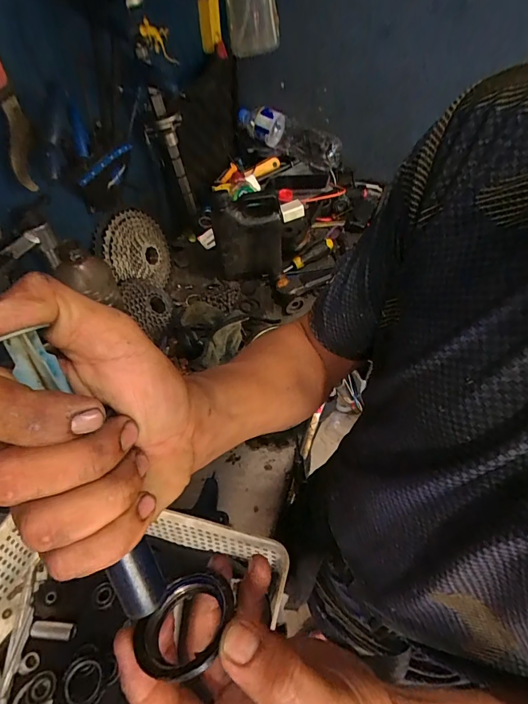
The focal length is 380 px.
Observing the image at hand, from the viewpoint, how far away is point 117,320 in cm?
17.1

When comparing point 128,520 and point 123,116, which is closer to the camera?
point 128,520

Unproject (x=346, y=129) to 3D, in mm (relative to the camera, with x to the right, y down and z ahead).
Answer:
(191, -513, 885)

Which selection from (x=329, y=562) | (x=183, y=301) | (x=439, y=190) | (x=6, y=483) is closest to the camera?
(x=6, y=483)

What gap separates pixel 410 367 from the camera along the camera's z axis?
25.2 cm

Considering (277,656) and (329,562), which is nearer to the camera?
(277,656)

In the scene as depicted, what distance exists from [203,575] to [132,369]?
11.7 cm

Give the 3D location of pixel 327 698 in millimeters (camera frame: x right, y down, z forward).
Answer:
(27, 150, 166)

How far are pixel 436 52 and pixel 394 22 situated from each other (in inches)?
7.66

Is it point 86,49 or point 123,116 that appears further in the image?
point 123,116

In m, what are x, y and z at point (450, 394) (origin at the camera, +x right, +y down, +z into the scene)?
(0.110, 0.025, 0.227)

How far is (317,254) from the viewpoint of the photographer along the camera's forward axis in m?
0.85

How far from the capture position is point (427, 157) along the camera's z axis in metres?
0.25

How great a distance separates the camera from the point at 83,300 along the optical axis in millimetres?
164

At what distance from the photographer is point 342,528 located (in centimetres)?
36.8

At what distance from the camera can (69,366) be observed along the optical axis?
0.553 ft

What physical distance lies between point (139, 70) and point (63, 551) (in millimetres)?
675

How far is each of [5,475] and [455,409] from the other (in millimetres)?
223

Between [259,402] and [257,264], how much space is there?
1.803ft

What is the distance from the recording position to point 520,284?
189 millimetres

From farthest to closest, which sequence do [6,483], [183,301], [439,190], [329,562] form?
[183,301] > [329,562] > [439,190] > [6,483]

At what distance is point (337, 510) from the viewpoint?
0.37 metres

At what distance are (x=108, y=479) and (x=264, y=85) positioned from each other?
3.354 ft
